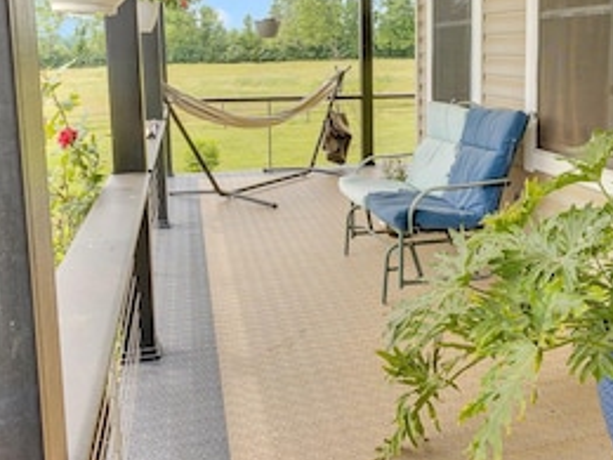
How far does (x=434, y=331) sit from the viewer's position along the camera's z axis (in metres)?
1.91

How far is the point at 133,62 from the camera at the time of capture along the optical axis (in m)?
2.55

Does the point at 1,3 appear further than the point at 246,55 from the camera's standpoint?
No

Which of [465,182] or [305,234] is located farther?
[305,234]

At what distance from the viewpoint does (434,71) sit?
5113 millimetres

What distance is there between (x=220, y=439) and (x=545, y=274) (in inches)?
47.3

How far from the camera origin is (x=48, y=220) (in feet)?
2.34

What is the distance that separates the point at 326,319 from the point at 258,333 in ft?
1.05

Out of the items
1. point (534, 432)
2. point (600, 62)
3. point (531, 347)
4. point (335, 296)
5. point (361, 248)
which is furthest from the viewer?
point (361, 248)

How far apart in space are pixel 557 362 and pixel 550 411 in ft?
1.38

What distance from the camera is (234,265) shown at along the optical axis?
4.15 m

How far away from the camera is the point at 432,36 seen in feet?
16.6

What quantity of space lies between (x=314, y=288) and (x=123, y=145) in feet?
4.56

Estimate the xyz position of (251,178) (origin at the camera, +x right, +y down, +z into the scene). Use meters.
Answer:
(-0.51, -0.54, 6.88)

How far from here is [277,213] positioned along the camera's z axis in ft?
17.7

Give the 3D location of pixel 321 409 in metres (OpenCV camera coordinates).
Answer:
(0.07, 0.61, 2.52)

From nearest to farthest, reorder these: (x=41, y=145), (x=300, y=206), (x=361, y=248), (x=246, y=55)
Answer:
(x=41, y=145)
(x=361, y=248)
(x=300, y=206)
(x=246, y=55)

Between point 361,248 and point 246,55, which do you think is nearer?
point 361,248

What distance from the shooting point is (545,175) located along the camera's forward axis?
3.56 meters

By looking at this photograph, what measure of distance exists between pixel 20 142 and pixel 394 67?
20.3 ft

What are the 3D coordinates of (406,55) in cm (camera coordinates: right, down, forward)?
(96, -165, 620)

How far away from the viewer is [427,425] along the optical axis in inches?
93.8

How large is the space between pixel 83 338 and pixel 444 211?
98.1 inches
